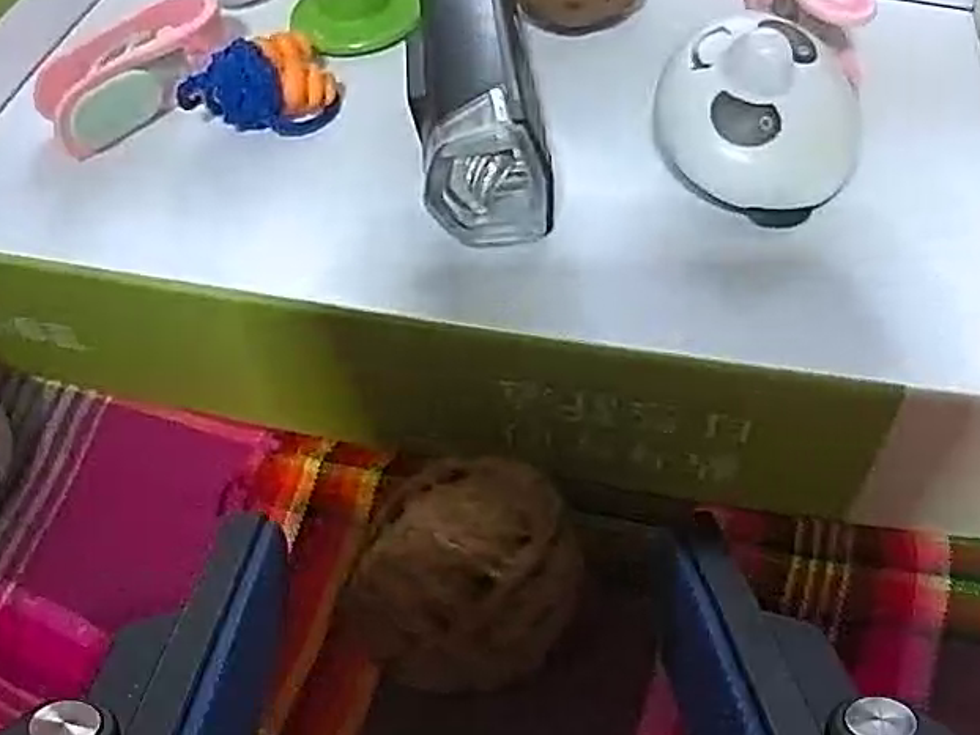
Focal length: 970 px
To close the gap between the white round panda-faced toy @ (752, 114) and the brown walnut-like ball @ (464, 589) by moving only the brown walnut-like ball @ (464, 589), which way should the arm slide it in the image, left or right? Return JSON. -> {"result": "right"}
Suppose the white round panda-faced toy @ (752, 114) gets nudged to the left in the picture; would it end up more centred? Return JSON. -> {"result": "yes"}
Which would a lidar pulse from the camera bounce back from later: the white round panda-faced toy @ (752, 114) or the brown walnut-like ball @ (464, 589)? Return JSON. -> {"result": "the white round panda-faced toy"}
